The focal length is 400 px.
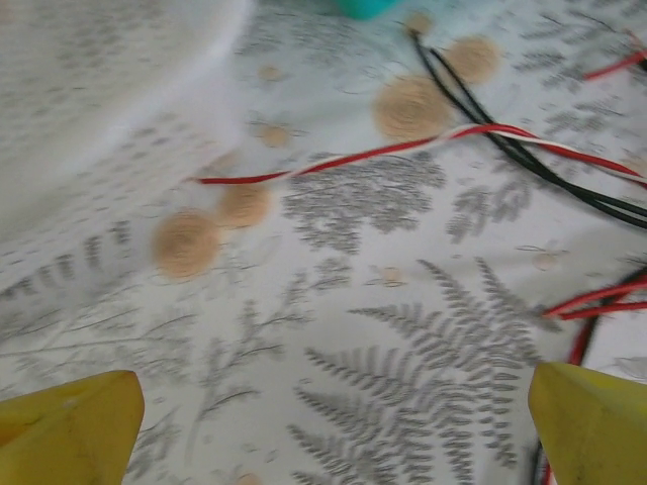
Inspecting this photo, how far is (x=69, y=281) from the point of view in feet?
0.757

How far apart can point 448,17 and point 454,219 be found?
0.393 ft

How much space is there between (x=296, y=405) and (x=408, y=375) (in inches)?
2.24

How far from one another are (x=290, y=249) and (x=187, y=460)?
0.119 meters

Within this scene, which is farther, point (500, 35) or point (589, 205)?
point (500, 35)

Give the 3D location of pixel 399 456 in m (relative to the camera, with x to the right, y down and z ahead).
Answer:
(0.034, 0.099, 0.181)

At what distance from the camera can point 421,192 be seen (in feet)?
0.672

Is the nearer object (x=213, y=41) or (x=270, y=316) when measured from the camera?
(x=270, y=316)

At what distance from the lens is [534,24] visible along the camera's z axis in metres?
0.213

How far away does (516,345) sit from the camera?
18.2 centimetres

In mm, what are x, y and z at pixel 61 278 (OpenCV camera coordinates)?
(-158, 21, 232)

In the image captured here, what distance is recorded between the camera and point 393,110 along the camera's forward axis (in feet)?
0.712

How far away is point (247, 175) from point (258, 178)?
1.0 cm

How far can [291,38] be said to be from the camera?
0.238 m

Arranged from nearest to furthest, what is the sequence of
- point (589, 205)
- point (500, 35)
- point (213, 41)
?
point (589, 205)
point (500, 35)
point (213, 41)

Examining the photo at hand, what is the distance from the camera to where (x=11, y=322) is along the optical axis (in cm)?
23.2

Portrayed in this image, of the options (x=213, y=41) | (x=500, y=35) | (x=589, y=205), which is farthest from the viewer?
(x=213, y=41)

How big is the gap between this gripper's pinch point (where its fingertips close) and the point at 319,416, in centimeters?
10.9

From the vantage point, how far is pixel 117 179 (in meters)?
0.233

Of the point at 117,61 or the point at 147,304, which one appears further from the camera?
the point at 117,61

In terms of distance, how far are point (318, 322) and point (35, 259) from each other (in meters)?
0.173

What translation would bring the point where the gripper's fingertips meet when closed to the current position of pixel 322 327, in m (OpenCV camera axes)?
(-0.004, 0.009, 0.106)

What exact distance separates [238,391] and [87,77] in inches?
8.73

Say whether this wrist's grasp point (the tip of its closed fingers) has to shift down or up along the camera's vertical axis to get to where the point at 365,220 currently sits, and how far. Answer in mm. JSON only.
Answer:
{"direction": "up", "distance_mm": 46}

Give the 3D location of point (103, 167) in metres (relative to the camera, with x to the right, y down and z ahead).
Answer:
(-0.136, -0.046, 0.237)

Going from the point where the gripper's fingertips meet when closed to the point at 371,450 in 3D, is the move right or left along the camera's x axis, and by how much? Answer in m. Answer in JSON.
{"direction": "right", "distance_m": 0.019}

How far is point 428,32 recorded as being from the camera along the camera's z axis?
223 millimetres
